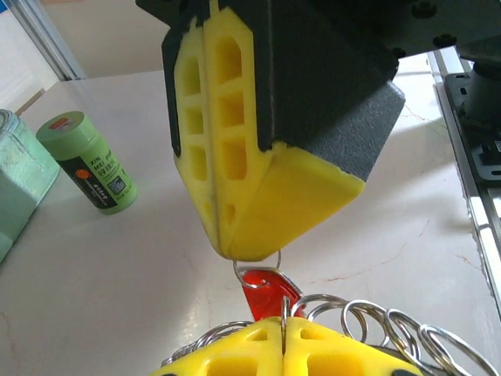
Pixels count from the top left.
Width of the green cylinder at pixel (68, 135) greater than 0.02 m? yes
